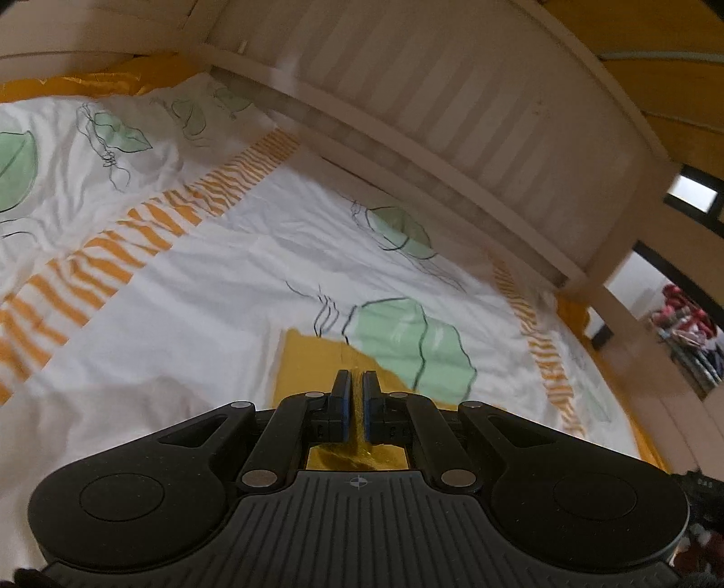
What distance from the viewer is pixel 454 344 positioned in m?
0.57

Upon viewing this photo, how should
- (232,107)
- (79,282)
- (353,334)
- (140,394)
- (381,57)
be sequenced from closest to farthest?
(140,394), (79,282), (353,334), (232,107), (381,57)

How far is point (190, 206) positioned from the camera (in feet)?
1.52

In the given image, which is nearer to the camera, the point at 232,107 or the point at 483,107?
the point at 232,107

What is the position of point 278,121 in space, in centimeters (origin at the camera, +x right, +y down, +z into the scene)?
(-26.3, -59.5, 96.8)

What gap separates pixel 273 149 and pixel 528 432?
921 millimetres

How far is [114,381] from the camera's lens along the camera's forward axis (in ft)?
0.70

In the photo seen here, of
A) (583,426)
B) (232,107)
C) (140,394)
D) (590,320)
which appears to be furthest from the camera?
(590,320)

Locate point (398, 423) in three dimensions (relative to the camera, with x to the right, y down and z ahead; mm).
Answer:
(12, 37, 98)

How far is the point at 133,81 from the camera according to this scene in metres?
0.54

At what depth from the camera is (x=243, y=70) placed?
0.90m

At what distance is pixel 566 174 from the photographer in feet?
3.59

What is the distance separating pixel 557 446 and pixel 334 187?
88.5 centimetres

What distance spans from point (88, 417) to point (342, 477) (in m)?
0.23

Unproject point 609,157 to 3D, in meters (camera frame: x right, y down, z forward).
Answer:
(1.066, -0.618, 1.029)

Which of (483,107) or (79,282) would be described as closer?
(79,282)

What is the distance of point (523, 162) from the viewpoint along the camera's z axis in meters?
1.09

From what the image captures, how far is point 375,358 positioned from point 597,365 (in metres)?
0.98

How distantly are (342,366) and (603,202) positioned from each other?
4.640 ft

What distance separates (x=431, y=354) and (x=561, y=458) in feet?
1.51

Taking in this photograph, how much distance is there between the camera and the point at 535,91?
939 millimetres

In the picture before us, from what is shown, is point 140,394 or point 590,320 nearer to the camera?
point 140,394

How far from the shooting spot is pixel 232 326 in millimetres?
336
